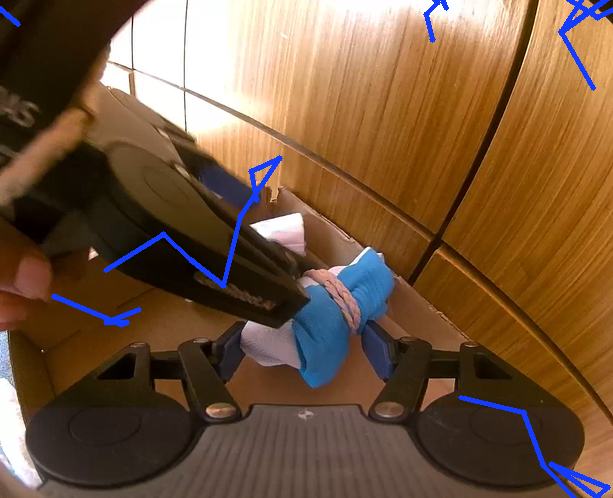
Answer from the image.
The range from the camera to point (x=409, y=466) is 4 cm.
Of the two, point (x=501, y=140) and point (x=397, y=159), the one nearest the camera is point (x=501, y=140).
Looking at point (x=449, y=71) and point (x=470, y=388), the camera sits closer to point (x=470, y=388).
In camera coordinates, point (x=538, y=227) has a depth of 11 cm.
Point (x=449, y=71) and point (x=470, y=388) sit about 15 cm from each other.
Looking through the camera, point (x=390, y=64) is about 13 cm away.
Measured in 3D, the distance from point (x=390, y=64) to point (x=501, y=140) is 8 cm.
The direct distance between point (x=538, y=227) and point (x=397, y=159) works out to 10 cm.
